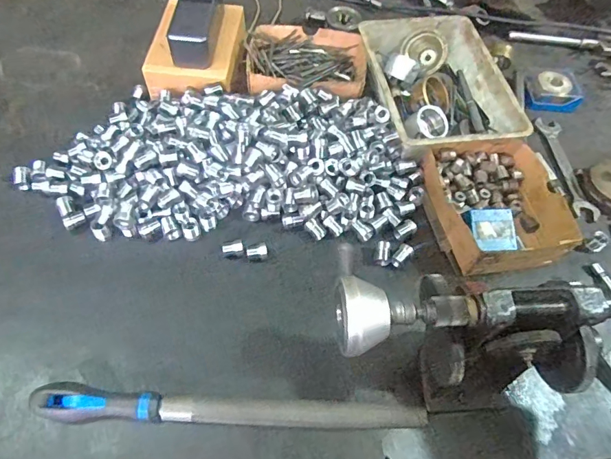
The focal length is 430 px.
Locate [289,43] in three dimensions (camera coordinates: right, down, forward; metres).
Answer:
(-0.024, -0.284, 0.641)

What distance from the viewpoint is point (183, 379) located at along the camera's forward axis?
16.47 inches

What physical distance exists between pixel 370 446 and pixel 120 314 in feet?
0.920

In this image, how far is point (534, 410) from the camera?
440 millimetres

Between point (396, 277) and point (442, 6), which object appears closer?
point (396, 277)

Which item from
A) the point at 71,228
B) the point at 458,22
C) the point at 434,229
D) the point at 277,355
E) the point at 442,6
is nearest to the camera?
the point at 277,355

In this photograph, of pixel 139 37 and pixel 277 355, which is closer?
pixel 277 355

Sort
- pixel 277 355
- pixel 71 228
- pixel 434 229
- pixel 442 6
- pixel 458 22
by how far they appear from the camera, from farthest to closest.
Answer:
pixel 442 6
pixel 458 22
pixel 434 229
pixel 71 228
pixel 277 355

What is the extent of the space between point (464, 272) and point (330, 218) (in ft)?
0.542

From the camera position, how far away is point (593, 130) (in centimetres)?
65.0

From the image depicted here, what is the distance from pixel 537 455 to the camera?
0.420 metres

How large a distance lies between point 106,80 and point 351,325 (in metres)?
0.571

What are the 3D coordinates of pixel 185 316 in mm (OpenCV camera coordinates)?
(-127, 92, 455)

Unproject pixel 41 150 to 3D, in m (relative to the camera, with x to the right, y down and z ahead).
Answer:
(-0.353, -0.106, 0.556)

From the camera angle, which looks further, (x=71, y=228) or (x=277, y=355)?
(x=71, y=228)

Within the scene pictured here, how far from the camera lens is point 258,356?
0.438 m

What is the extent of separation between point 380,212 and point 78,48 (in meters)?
0.551

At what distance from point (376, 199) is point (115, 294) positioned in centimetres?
32.3

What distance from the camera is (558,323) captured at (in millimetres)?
322

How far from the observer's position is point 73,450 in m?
0.386

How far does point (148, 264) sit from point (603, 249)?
546 mm

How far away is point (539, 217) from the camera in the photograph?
54.2cm

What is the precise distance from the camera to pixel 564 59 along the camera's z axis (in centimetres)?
73.1
